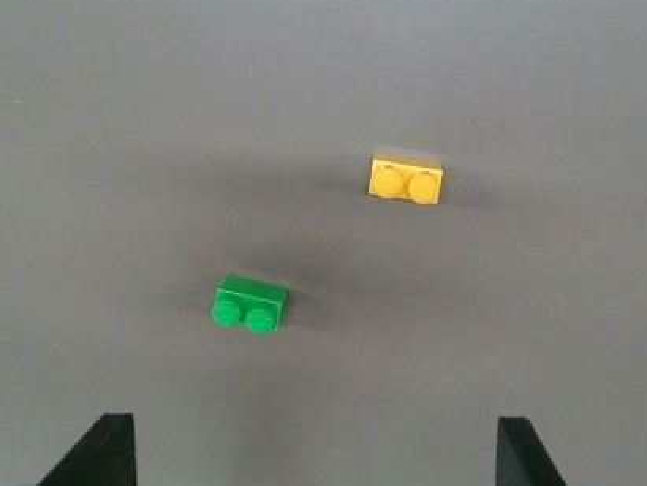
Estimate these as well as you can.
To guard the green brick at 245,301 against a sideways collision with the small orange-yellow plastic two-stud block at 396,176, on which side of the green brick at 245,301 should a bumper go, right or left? right
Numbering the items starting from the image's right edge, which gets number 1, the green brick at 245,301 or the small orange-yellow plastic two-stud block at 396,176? the small orange-yellow plastic two-stud block
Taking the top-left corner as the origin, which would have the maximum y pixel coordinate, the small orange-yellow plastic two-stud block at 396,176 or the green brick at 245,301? the green brick
